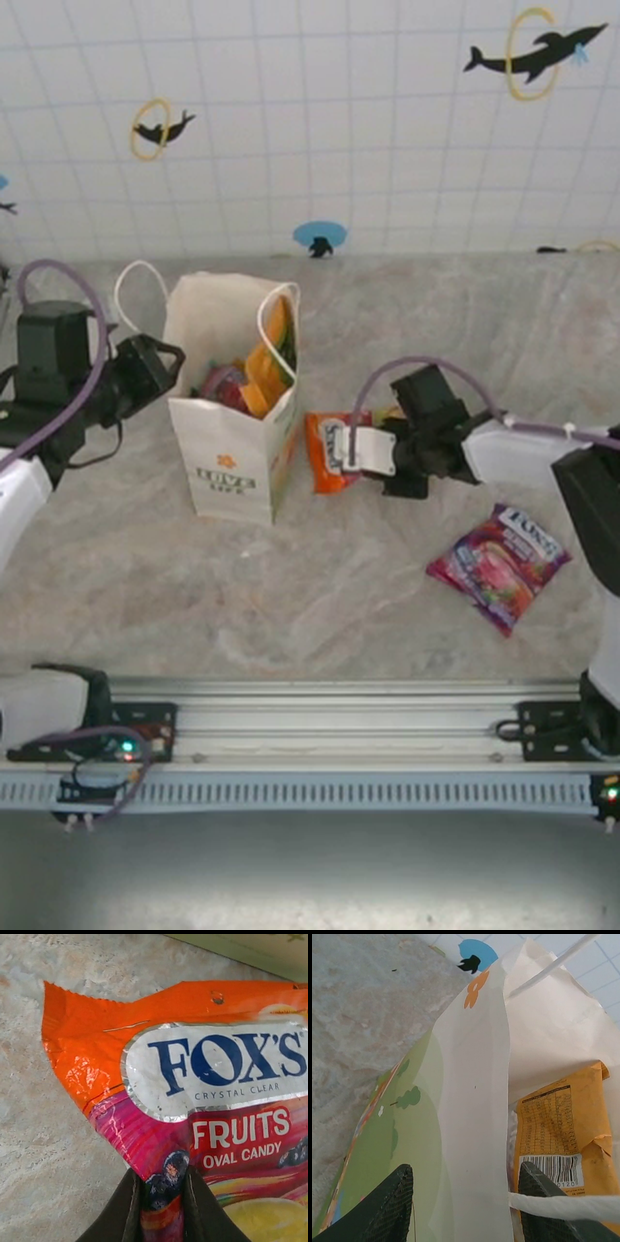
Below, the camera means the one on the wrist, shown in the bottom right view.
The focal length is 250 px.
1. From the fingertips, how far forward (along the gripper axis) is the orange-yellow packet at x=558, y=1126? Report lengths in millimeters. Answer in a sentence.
The approach-axis offset between the TCP and the orange-yellow packet at x=558, y=1126 is 87 millimeters.
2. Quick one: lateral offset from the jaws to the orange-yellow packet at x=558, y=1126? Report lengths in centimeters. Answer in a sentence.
Measured left/right from the fingertips, the orange-yellow packet at x=558, y=1126 sits 7.1 centimeters to the right.
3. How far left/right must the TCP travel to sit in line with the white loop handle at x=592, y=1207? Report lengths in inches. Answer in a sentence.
The off-center distance of the white loop handle at x=592, y=1207 from the gripper centerline is 1.2 inches to the right.
